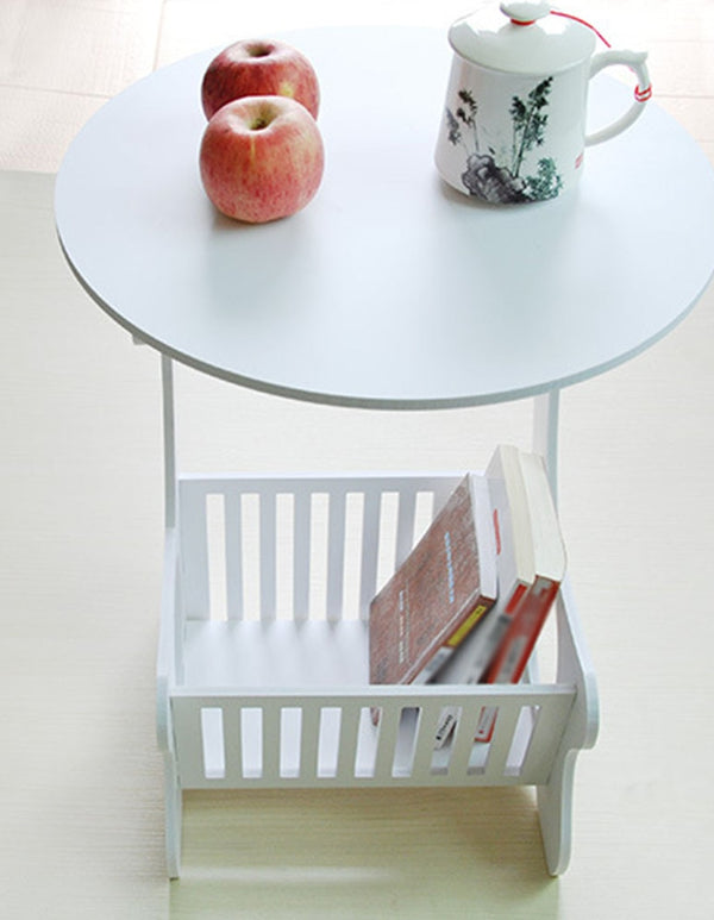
How far off is the red cord on lid @ (582, 23) from the stack of books @ (474, 586) in cm? Roughly is fine. Write numbers in words.
forty-one centimetres
which is deeper the white storage rack @ (314, 652) or the red cord on lid @ (582, 23)
the white storage rack
In this image, which is closer: the slatted rack side @ (361, 739) or the red apple @ (261, 158)?
the red apple
Measure how far pixel (5, 614) and the slatted rack side @ (361, 739) are from each other. Report lengths in cm. Roughly is fine. Write numbers in words.
thirty-five centimetres
Say which is nearer to the lens: pixel (5, 614) or pixel (186, 171).
pixel (186, 171)
If I'm looking through this camera, how far away is the stack of books @ (474, 586) in cm? Roughly is fine. Write numbers in words.
one hundred forty-two centimetres
Distance of pixel (640, 145) from the lens in cm? Roughly is fine. Write numbers in words.
one hundred thirty-six centimetres
Please tell me the depth of pixel (607, 396) as seen from the camera. Report lengths in cm. Roughly is fine. Write numbers in words.
one hundred ninety-five centimetres
